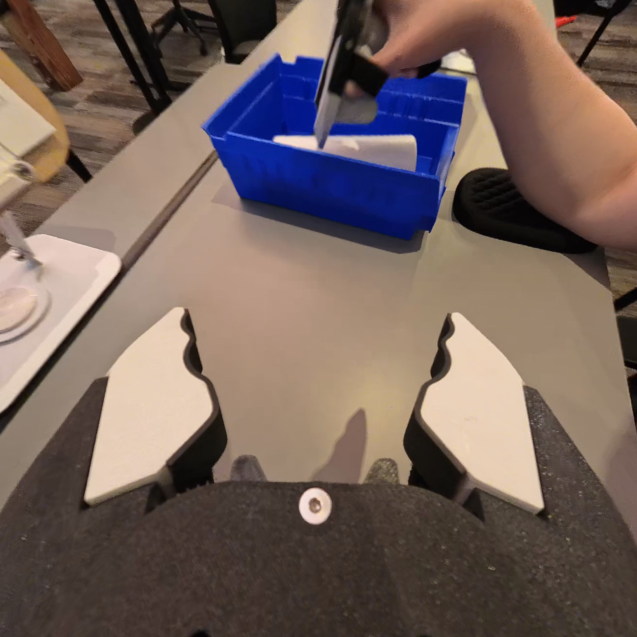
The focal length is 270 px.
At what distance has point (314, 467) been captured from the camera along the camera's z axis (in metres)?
0.243

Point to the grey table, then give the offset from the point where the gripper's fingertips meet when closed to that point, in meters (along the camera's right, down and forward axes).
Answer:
(310, 275), offset (-0.009, -0.047, 0.196)

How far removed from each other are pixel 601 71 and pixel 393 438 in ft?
10.413

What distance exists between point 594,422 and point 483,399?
0.289 m

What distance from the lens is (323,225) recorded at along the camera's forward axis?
38.0cm

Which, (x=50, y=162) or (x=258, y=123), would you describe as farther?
(x=258, y=123)

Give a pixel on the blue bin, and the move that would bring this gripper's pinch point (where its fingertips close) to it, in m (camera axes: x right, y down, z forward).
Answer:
(330,186), offset (0.016, -0.153, 0.181)

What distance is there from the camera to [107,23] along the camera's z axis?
4.227 ft

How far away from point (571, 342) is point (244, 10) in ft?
4.704

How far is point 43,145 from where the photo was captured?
0.809 feet

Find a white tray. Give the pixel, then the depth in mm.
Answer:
(51, 293), 333 mm

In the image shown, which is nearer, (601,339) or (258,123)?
(601,339)

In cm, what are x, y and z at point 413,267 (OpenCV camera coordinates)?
(12.2, -6.6, 34.3)

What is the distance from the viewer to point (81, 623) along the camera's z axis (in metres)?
0.037

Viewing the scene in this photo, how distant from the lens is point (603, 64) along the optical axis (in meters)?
1.952

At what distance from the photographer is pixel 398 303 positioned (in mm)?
318

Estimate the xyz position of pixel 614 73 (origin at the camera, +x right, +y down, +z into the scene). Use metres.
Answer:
(2.100, -1.737, 1.897)

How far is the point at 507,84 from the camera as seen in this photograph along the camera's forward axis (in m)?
0.260

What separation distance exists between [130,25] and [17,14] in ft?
7.087

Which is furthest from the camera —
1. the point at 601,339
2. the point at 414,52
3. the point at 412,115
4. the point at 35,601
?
the point at 412,115
